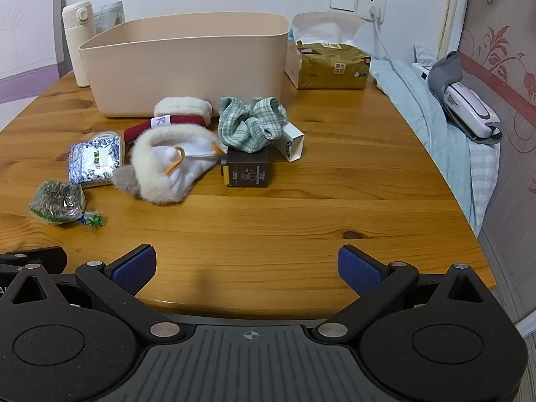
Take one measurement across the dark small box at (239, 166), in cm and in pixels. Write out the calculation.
Actual span ≈ 4.5 cm
Edge pixels: (221, 167), (269, 166)
Apparent span = √((269 - 221)² + (167 - 166)²) = 48 px
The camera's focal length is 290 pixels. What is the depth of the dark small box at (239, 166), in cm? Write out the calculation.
Depth = focal length · actual span / apparent span = 290 · 4.5 / 48 = 27.2 cm
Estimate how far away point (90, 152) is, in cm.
26.6
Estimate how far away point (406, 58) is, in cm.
72.8
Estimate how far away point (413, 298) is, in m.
0.080
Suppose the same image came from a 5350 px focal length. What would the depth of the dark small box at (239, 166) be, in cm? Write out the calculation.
Depth = focal length · actual span / apparent span = 5350 · 4.5 / 48 = 501.6 cm
